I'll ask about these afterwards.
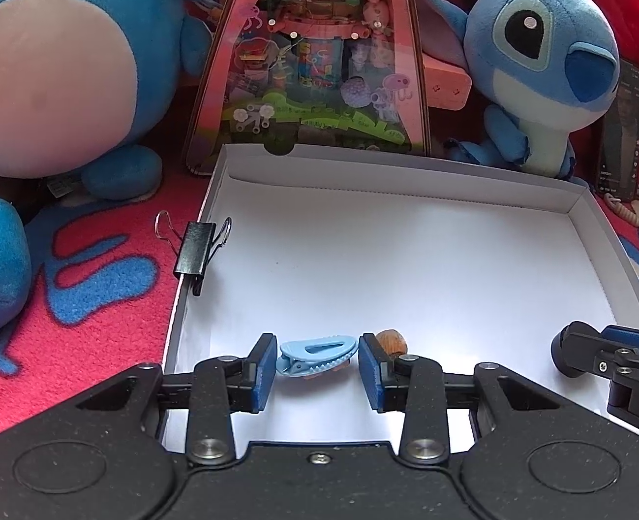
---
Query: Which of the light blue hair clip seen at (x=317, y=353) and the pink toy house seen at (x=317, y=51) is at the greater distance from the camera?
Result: The pink toy house sits farther back.
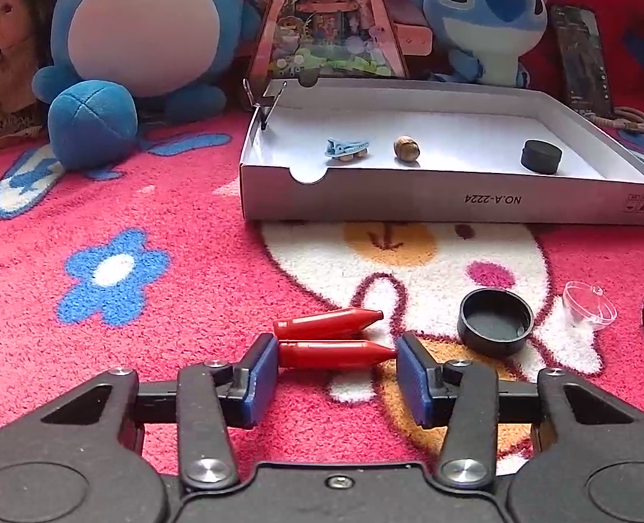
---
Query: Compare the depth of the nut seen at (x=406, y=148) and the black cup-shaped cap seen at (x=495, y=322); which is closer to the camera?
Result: The black cup-shaped cap is the nearer one.
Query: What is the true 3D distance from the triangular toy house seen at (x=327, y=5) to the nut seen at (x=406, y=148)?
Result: About 20.0 centimetres.
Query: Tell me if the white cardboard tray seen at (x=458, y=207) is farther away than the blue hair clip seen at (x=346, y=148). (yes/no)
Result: No.
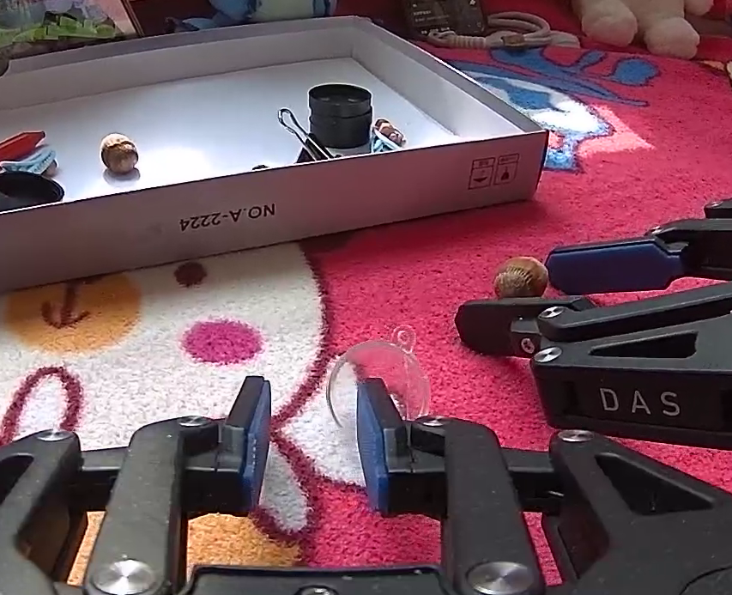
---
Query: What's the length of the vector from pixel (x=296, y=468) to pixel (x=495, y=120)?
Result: It's about 21.7 centimetres.
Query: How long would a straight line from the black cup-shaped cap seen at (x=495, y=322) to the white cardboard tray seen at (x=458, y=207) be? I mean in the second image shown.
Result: approx 8.7 centimetres
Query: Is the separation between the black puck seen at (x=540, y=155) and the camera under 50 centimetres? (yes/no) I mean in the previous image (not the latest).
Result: Yes.
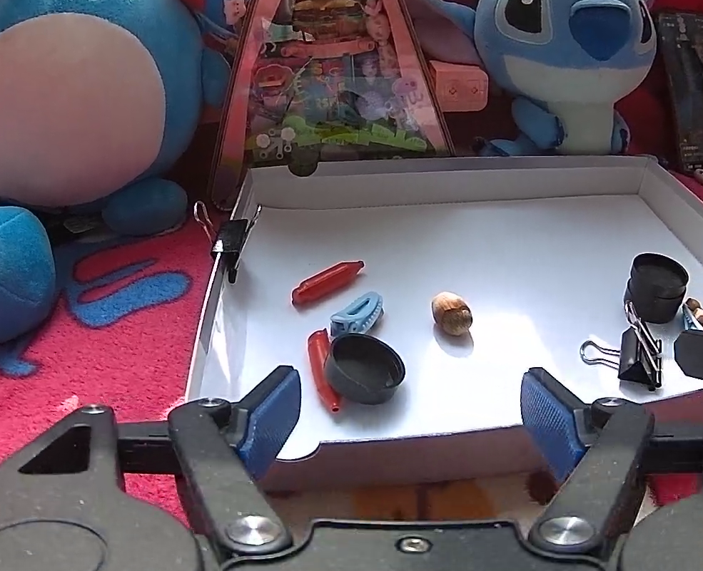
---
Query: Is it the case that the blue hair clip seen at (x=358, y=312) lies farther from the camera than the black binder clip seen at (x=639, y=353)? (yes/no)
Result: Yes.
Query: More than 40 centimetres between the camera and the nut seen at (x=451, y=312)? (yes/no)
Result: No.
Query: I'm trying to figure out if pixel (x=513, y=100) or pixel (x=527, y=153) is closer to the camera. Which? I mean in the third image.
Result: I'd say pixel (x=527, y=153).
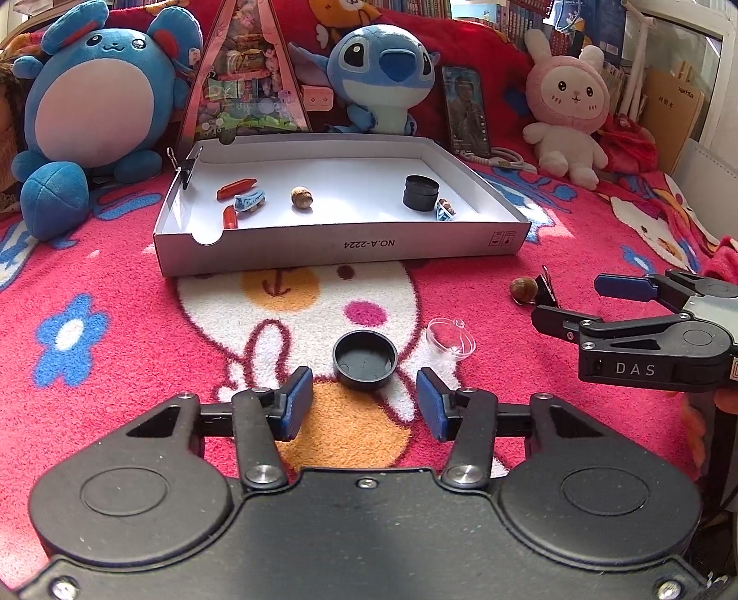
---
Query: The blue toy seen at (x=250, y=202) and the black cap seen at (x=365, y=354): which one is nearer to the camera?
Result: The black cap is closer to the camera.
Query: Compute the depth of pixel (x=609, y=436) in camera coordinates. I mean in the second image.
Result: 6.1 centimetres or so.
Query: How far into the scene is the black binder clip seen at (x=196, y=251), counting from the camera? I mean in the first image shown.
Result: The black binder clip seen at (x=196, y=251) sits about 16.9 centimetres away.
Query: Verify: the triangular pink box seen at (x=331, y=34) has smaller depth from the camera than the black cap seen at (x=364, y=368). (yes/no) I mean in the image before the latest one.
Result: No.
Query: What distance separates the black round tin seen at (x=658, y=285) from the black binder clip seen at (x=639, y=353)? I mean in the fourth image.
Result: approx 4.9 centimetres
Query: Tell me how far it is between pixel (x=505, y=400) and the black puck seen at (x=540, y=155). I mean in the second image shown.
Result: About 28.2 centimetres.
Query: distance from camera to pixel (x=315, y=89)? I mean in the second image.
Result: I'd say 41.6 centimetres.
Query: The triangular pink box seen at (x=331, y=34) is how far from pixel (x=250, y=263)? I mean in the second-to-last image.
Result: Somewhere around 15.9 centimetres.
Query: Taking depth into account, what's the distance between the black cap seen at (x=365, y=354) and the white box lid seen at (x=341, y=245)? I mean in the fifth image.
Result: approx 8.4 centimetres
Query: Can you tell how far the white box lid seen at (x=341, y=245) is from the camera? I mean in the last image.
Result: Depth: 23.4 centimetres.
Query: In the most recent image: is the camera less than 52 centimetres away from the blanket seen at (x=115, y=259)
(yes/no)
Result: Yes.
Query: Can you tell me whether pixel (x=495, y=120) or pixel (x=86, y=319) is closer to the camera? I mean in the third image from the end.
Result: Pixel (x=86, y=319) is closer.
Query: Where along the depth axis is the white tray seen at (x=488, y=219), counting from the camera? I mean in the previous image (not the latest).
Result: It's about 34.6 centimetres away.
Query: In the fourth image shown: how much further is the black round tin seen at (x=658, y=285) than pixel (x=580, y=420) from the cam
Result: It's 15.1 centimetres deeper.
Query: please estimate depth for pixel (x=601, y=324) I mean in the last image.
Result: It's 15.8 centimetres away.
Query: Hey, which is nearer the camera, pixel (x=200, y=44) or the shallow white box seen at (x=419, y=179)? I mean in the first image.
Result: Pixel (x=200, y=44) is nearer the lens.
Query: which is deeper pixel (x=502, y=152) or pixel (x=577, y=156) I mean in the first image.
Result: Pixel (x=577, y=156), by depth.
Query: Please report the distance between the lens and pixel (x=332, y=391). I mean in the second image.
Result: 16.0 centimetres or so.
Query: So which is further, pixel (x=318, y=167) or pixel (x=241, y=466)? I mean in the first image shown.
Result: Pixel (x=318, y=167) is farther.
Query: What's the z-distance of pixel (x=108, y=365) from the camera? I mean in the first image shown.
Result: Approximately 16.0 centimetres.
